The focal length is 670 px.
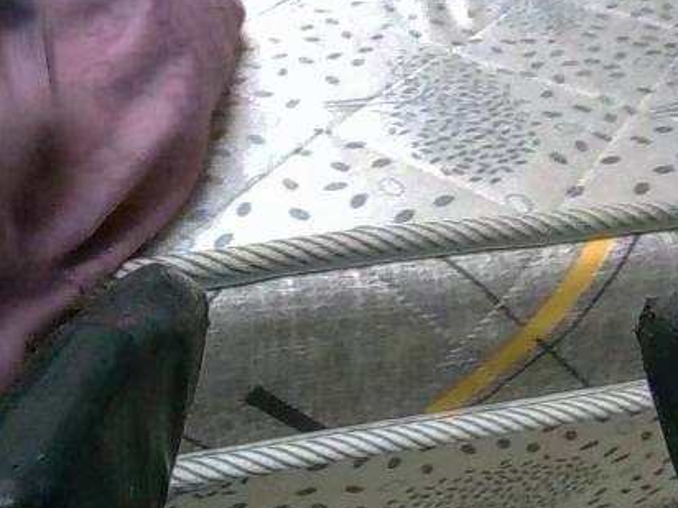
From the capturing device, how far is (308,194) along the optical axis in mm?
254

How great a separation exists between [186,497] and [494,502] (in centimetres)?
15.1

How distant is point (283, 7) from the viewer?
383 millimetres

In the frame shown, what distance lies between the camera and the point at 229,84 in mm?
315

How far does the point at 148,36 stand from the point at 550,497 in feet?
0.911

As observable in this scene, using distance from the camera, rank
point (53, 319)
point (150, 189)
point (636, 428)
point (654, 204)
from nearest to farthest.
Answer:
point (53, 319) → point (150, 189) → point (654, 204) → point (636, 428)

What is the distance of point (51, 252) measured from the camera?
7.67 inches

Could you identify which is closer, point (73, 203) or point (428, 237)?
point (73, 203)

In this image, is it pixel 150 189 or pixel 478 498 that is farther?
pixel 478 498

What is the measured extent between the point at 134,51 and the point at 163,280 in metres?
0.155

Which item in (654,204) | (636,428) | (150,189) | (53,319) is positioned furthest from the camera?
(636,428)

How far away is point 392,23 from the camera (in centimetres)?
37.2

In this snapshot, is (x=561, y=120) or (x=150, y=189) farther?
(x=561, y=120)

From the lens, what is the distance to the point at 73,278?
20.1 centimetres

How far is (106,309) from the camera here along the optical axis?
0.265 feet

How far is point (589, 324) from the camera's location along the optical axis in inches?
9.59

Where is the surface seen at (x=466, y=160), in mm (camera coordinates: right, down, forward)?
(54, -39, 274)

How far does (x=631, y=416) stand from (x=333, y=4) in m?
0.274

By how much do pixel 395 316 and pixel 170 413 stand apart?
0.491 ft

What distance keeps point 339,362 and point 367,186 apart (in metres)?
0.071

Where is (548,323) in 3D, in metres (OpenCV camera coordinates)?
(0.078, 0.025, 0.239)

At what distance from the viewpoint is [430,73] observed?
0.331 meters

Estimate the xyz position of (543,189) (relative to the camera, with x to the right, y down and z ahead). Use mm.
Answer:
(82, -26, 261)
